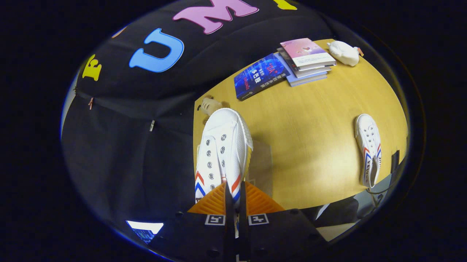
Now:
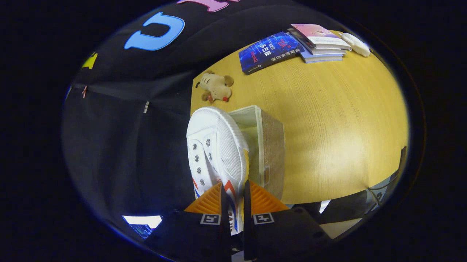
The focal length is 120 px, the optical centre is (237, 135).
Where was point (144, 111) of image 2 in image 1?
[150, 129]
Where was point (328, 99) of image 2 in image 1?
[309, 120]
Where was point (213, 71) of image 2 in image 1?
[212, 96]
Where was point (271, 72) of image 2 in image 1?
[261, 98]
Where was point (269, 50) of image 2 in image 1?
[259, 76]
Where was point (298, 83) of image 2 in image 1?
[283, 107]
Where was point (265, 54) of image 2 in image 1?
[256, 80]
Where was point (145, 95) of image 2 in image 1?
[150, 114]
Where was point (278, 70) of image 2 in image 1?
[267, 96]
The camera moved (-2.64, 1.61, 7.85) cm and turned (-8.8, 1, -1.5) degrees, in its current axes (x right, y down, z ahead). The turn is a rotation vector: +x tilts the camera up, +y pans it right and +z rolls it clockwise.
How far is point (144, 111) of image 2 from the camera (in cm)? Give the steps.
Match in image 1: (150, 129)
Lens distortion: too large to triangulate
Depth by eye ~ 73.2 cm
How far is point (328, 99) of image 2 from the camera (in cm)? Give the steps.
Match in image 1: (309, 120)
Lens distortion: too large to triangulate
Depth by eye ~ 25.5 cm
